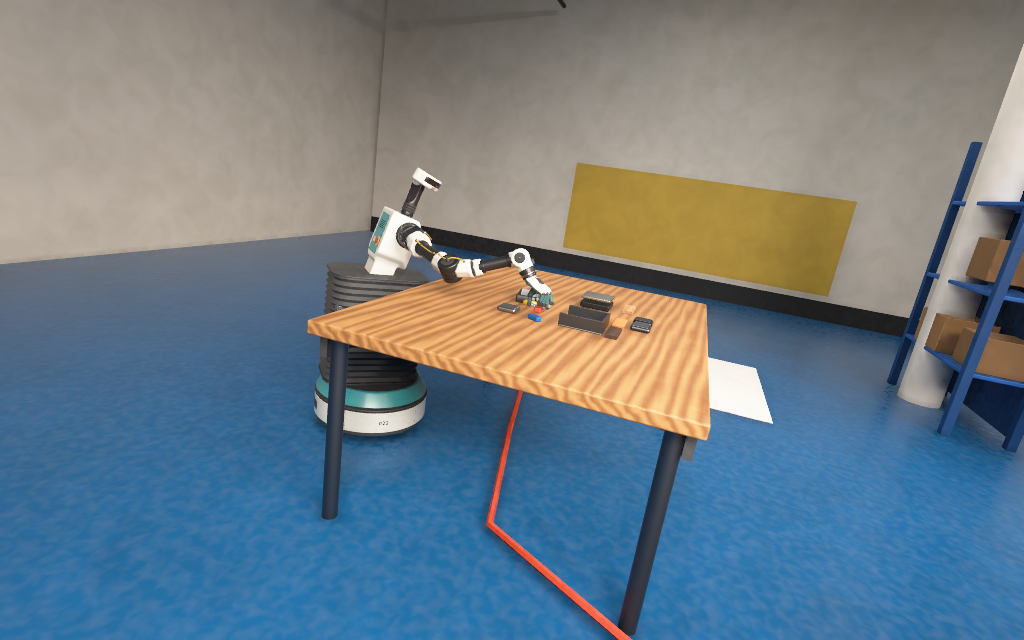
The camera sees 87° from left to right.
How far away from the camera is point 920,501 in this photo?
283.3 centimetres

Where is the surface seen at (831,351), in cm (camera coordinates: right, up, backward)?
(339.7, -33.5, -574.0)

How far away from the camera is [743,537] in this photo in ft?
7.55

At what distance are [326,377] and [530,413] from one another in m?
1.20

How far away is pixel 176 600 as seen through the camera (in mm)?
1593

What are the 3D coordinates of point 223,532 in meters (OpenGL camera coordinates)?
(-1.009, -0.743, -1.888)

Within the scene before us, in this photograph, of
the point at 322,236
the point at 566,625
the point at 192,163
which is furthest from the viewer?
the point at 322,236

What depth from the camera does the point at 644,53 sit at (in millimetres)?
7368

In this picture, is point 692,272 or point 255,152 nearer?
point 255,152

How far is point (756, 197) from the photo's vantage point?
23.842 feet

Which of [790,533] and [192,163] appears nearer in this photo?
[790,533]

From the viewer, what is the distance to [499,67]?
26.394 ft

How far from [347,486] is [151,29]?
5.39 m

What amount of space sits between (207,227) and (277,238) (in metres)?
1.15

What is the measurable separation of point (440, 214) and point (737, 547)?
7.44 meters

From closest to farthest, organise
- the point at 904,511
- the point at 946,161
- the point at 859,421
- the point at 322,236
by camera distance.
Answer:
the point at 904,511
the point at 859,421
the point at 946,161
the point at 322,236

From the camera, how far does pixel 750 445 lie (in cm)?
319.6

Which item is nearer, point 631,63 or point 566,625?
point 566,625

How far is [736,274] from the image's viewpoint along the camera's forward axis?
24.764ft

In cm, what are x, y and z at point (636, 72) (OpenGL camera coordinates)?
(171.8, 341.5, -744.9)

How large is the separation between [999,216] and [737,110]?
3806 mm

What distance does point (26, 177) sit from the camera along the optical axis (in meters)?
4.53

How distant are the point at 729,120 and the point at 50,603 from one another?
7866mm
